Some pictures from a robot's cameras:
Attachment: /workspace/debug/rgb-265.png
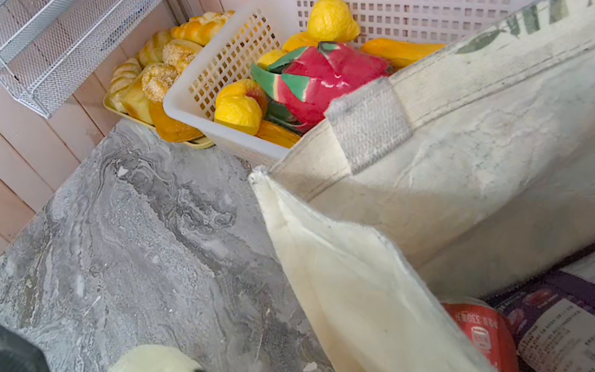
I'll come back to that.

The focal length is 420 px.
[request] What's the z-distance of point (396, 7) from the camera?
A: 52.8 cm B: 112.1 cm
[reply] A
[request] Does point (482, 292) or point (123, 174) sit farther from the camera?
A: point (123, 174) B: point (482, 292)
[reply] A
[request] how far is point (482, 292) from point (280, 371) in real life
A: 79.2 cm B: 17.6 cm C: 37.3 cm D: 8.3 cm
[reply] B
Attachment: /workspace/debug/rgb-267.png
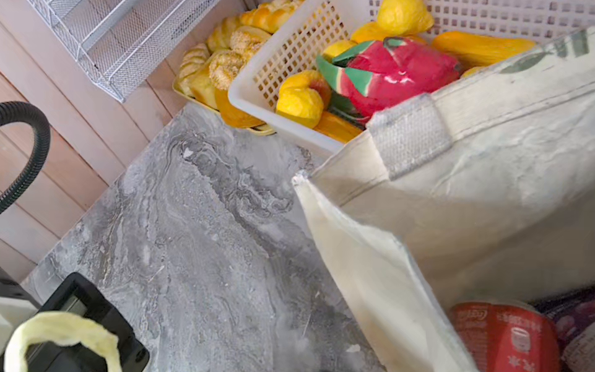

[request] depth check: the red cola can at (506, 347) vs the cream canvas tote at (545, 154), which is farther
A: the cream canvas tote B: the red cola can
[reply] B
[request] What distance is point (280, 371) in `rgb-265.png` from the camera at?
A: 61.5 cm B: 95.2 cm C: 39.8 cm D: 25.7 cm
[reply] C
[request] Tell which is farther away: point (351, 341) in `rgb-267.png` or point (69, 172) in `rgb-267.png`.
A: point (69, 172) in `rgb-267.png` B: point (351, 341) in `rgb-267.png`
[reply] A
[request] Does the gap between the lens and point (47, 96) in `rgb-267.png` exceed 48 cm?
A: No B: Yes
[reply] B
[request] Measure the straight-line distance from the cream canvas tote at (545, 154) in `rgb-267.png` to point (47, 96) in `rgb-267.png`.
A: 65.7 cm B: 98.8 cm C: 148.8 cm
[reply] A
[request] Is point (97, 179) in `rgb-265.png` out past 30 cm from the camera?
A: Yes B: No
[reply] A
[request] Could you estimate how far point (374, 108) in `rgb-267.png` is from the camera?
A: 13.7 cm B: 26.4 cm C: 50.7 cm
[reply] C
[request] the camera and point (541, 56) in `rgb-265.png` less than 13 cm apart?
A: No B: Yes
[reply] A
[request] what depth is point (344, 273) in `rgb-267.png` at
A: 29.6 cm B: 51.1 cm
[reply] A
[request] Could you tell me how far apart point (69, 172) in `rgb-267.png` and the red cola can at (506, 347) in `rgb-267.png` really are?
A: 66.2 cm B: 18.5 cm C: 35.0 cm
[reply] A
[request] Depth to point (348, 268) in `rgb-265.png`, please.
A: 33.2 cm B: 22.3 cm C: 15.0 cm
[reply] B
